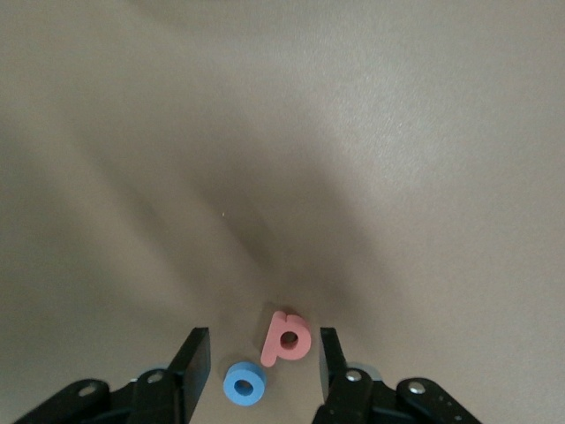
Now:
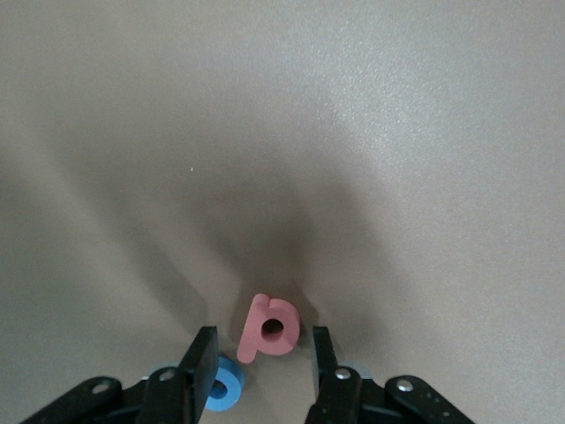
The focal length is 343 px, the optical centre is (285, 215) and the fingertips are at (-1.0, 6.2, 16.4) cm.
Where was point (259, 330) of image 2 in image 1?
[278, 340]
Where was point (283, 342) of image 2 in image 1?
[298, 349]
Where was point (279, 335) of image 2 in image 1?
[294, 344]
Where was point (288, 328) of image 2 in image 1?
[302, 338]
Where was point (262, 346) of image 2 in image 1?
[281, 353]
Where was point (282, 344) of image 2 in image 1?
[297, 351]
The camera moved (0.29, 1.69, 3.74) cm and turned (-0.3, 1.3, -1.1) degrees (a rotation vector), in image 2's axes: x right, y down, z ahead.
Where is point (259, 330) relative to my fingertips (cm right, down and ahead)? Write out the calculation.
In image 1: (278, 340)
Lens distortion: small
Without the rotation = (278, 340) rotated by (0.3, -1.3, 1.1) degrees = (268, 338)
Parallax in x = 268 - 259 = 9 px, too small to triangulate
Estimated depth ≈ 15.5 cm
Right of the camera = (x - centre x) * depth / focal length = (259 - 285) * 15.5 / 343 = -1.2 cm
Down from the camera = (y - centre y) * depth / focal length = (330 - 215) * 15.5 / 343 = 5.2 cm
Offset = (right, down, depth) - fingertips = (-1.2, 5.2, 15.5) - (-1.0, 6.2, 16.4) = (-0.2, -1.0, -0.9) cm
Between the fingers? maybe
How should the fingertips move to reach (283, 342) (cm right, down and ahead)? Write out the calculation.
In image 1: (298, 349)
Lens distortion: small
Without the rotation = (298, 349) rotated by (0.3, -1.3, 1.1) degrees = (288, 347)
Parallax in x = 288 - 283 = 5 px, too small to triangulate
Estimated depth ≈ 15.5 cm
Right of the camera = (x - centre x) * depth / focal length = (283 - 285) * 15.5 / 343 = -0.1 cm
Down from the camera = (y - centre y) * depth / focal length = (342 - 215) * 15.5 / 343 = 5.7 cm
Offset = (right, down, depth) - fingertips = (-0.1, 5.7, 15.5) - (-1.0, 6.2, 16.4) = (0.9, -0.5, -0.9) cm
Between the fingers? yes
